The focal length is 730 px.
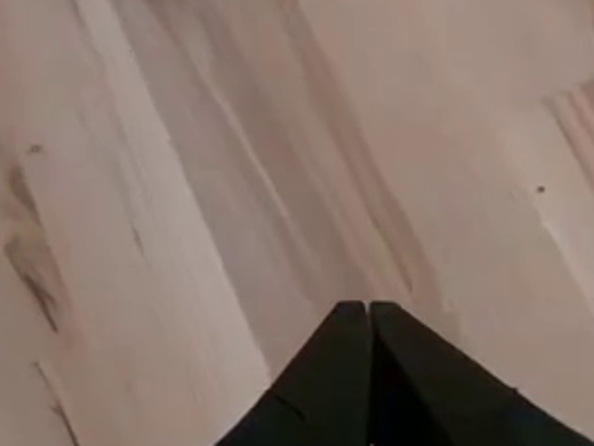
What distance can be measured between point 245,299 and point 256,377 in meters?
0.022

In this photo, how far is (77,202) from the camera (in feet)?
0.703

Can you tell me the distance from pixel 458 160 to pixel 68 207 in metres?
0.114

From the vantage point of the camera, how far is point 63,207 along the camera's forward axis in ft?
0.703

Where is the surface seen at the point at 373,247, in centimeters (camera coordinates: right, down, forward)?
(2.2, 0.7, 20.6)

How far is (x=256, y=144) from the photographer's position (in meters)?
0.214

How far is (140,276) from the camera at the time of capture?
0.209m

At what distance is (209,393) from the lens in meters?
0.202

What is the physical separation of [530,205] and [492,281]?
2.5 centimetres

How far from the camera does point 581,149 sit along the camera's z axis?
0.680ft

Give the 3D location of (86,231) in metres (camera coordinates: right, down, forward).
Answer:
(-0.061, 0.002, 0.213)

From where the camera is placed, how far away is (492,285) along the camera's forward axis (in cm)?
20.2

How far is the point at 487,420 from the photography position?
6.9cm

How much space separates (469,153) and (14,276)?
0.136 m

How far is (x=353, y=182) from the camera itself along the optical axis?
210mm

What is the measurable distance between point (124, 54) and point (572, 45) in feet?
0.441

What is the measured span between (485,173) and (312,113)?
5.3cm

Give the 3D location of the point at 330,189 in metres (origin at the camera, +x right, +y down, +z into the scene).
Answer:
(0.010, -0.010, 0.210)
